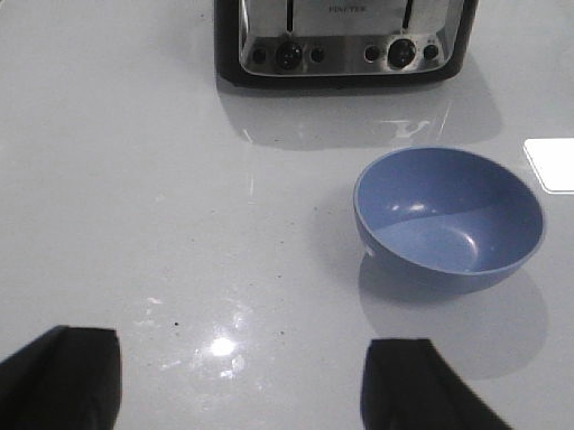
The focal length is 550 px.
The breadth of the blue bowl is about 13.1 cm.
The distance between the lens and the blue bowl is 46.3 cm.
